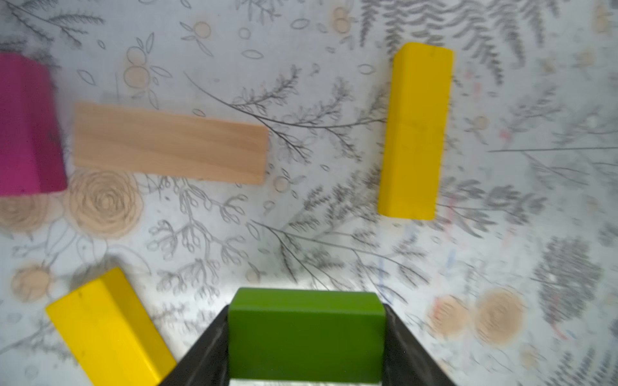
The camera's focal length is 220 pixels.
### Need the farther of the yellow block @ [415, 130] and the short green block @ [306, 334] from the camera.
the yellow block

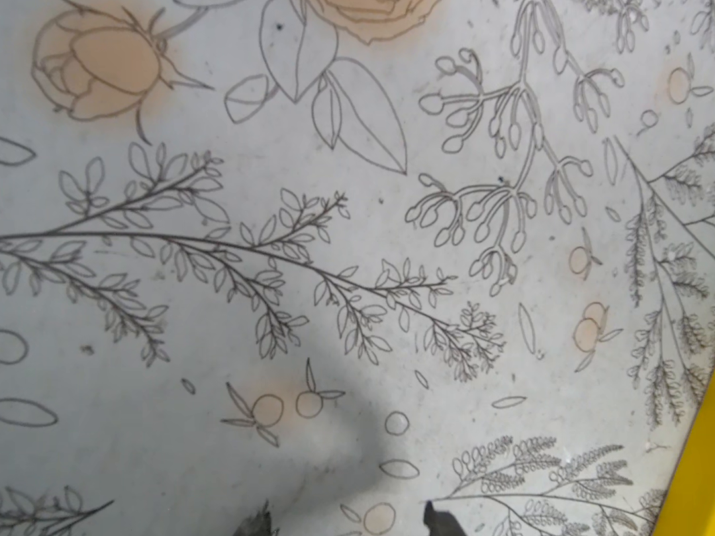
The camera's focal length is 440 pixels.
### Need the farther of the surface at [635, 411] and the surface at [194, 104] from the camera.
the surface at [635, 411]

